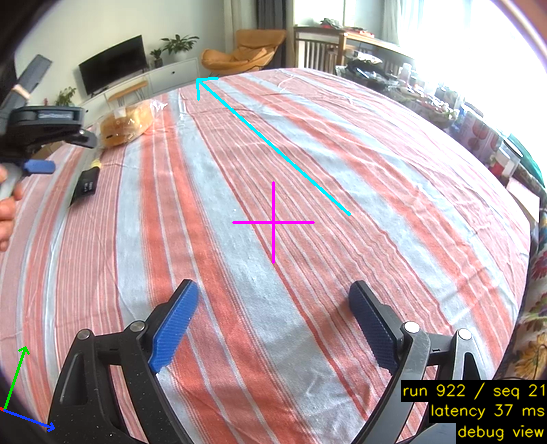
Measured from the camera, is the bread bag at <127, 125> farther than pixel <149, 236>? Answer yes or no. Yes.
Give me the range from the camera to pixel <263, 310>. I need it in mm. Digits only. 105
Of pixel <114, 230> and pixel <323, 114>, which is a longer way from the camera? pixel <323, 114>
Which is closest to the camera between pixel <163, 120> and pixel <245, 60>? pixel <163, 120>
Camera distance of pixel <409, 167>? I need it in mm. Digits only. 183
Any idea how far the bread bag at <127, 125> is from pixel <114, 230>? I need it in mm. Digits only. 165
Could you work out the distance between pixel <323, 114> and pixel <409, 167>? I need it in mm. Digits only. 136
